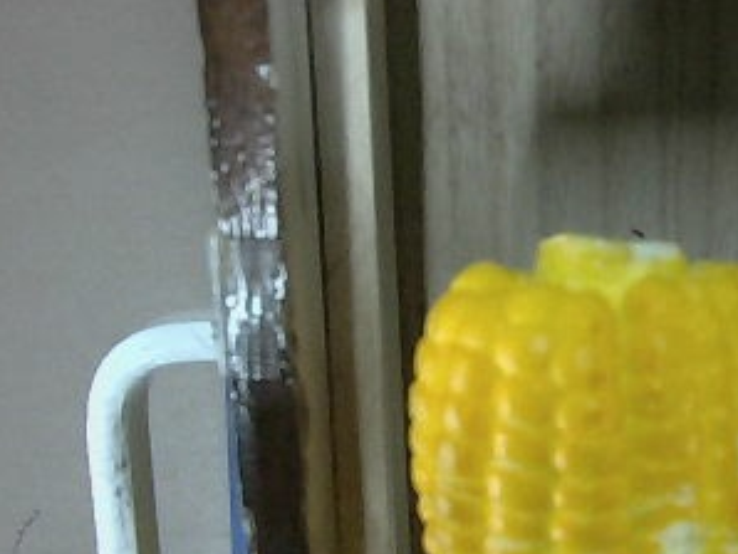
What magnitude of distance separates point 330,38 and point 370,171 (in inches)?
0.86

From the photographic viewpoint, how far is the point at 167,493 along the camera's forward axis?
39.3 cm

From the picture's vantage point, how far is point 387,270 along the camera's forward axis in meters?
0.20

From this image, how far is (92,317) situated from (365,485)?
0.20m

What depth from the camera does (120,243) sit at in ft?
1.23

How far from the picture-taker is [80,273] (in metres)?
0.38

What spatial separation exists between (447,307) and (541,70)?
0.253 feet

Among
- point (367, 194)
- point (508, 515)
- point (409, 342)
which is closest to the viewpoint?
point (508, 515)

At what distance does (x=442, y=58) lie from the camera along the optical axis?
20.4 centimetres

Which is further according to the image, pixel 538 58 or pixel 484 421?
pixel 538 58

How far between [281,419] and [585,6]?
0.09 m

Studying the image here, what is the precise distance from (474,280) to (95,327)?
0.26 meters

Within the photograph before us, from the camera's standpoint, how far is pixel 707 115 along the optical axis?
0.20 m

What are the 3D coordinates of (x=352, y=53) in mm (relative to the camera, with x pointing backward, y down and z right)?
(-181, -35, -2)

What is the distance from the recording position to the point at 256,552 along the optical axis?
0.17 metres

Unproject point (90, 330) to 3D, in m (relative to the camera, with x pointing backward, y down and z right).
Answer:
(-0.382, 0.017, -0.087)

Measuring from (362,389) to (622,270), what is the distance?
67 millimetres

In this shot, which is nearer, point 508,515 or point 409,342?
point 508,515

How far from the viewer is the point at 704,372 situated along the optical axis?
129 millimetres

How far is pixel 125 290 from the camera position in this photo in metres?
0.38

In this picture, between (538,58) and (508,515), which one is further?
(538,58)

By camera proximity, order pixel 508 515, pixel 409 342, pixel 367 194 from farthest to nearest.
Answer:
pixel 409 342
pixel 367 194
pixel 508 515

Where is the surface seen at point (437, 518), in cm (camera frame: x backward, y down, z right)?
(-14.1, 2.9, 0.8)
